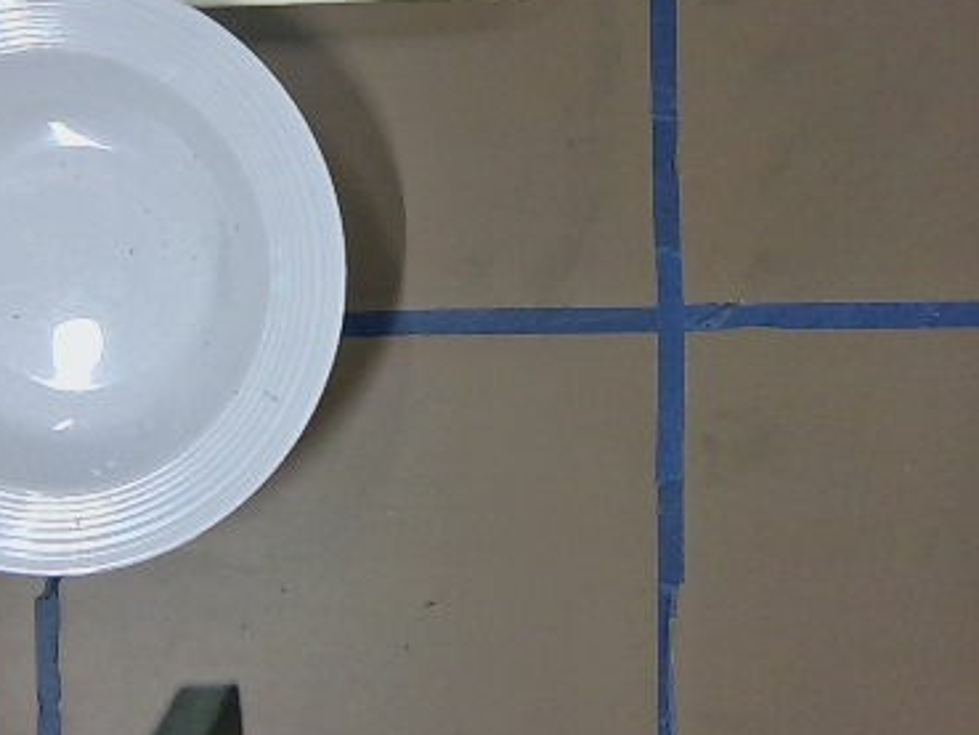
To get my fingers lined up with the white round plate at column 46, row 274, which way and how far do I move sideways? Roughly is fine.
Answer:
20 cm to the left
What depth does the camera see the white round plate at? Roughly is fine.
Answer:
48 cm
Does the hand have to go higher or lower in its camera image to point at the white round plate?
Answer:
up
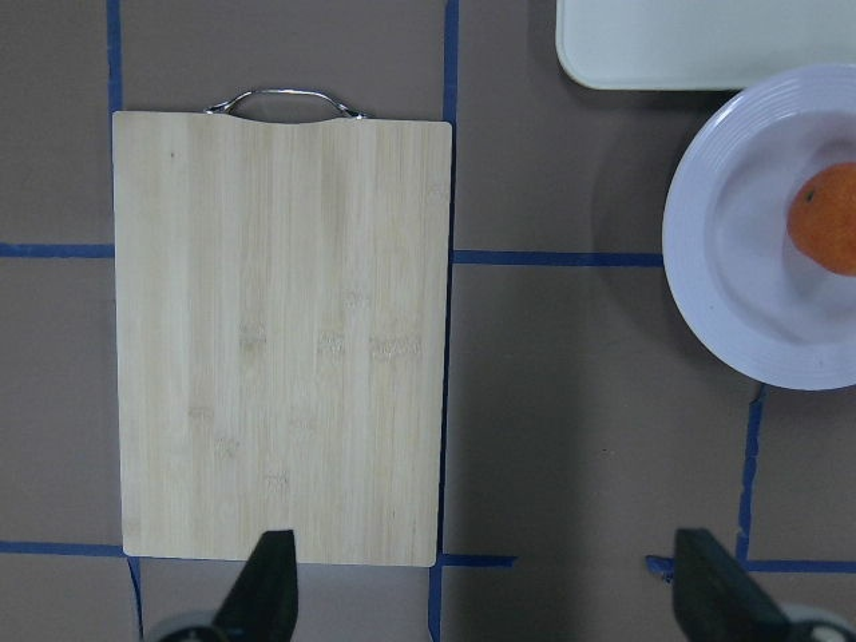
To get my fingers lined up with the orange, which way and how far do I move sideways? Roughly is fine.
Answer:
24 cm to the right
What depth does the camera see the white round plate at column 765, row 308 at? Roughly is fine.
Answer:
45 cm
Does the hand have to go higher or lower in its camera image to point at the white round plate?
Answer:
up
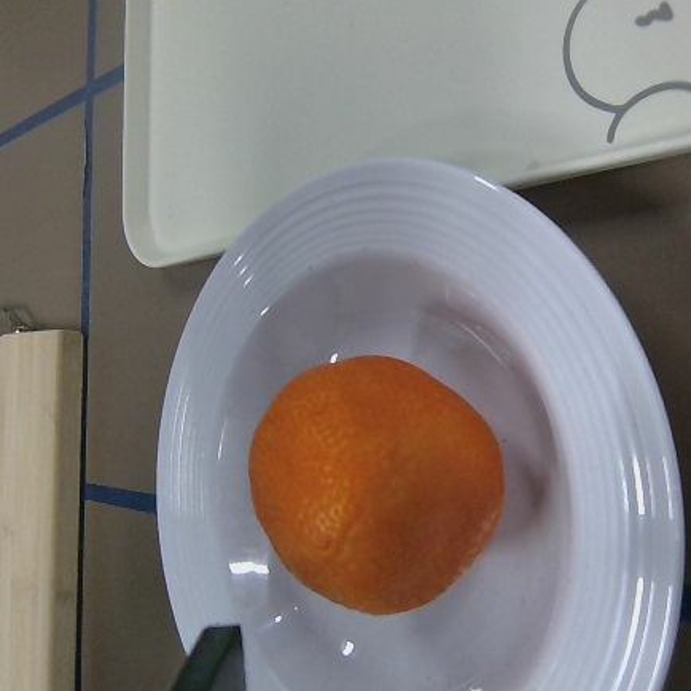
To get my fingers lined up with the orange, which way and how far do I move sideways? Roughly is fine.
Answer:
2 cm to the left
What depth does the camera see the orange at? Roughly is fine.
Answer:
19 cm
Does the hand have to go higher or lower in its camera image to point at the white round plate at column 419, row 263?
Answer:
up
